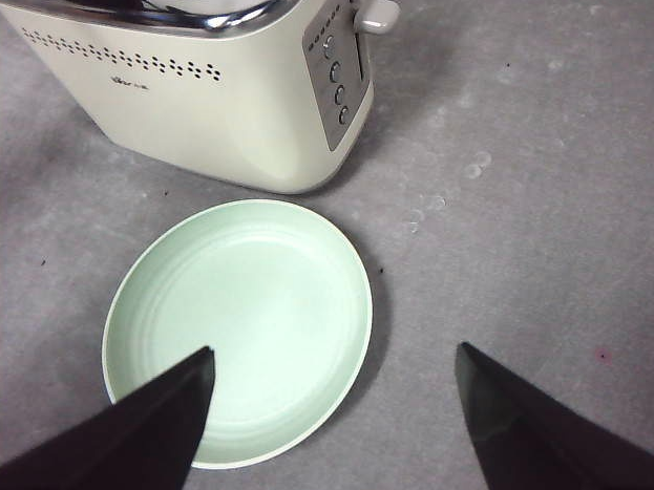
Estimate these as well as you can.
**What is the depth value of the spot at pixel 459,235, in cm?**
Maybe 37 centimeters.

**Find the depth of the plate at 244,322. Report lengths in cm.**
36 centimeters.

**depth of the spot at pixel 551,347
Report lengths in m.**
The depth is 0.32 meters.

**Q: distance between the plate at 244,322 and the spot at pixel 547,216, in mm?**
Roughly 248 millimeters in a straight line.

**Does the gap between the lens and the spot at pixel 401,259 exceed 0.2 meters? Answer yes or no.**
Yes.

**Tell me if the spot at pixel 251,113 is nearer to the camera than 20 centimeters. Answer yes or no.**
No.

